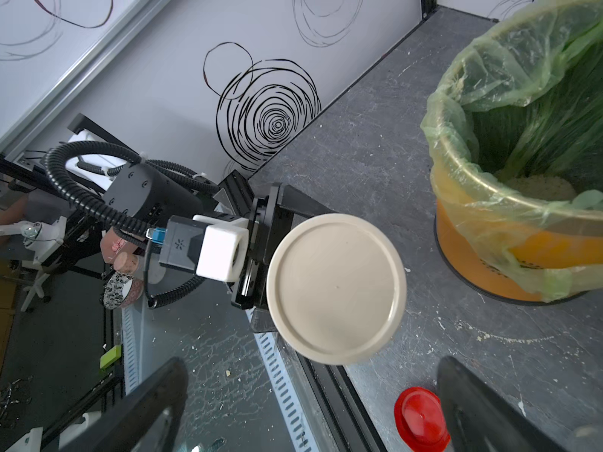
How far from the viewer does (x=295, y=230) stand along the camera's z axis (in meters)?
0.14

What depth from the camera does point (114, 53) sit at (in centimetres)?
49.5

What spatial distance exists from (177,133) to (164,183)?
51.3 centimetres

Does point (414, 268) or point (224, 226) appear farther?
point (414, 268)

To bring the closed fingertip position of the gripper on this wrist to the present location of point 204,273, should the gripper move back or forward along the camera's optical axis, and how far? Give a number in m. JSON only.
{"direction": "forward", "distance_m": 0.062}

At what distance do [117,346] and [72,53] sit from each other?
2.151 feet

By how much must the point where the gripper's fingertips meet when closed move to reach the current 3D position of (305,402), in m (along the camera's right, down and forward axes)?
(0.003, 0.238, 0.349)

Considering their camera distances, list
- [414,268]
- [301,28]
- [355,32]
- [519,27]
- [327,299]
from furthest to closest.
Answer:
[355,32]
[301,28]
[414,268]
[519,27]
[327,299]

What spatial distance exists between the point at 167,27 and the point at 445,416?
2.278 feet

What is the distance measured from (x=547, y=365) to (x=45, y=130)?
0.95 m

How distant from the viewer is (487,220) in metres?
0.21

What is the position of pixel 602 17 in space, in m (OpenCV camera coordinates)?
(0.278, -0.179, 0.218)

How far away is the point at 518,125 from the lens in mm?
338

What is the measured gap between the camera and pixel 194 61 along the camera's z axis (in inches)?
22.74

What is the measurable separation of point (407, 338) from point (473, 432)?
37.5 cm

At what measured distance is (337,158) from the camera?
63.0cm

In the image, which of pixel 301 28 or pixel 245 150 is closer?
pixel 301 28

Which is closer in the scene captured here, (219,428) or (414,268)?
(414,268)

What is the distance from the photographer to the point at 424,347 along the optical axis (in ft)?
1.30

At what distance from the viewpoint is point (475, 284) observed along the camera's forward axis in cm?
39.3

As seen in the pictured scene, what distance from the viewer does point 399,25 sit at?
0.72m

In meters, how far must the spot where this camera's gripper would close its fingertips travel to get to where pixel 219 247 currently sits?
0.09

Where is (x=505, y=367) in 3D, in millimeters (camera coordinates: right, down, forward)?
(288, 185, 342)

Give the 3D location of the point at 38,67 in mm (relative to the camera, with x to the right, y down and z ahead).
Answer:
(-476, -269, 480)

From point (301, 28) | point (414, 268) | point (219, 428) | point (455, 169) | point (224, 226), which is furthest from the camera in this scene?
point (301, 28)

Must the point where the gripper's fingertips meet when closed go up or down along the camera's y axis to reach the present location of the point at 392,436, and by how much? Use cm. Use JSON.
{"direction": "down", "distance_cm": 24.3}

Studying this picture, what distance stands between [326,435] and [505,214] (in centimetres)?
41.0
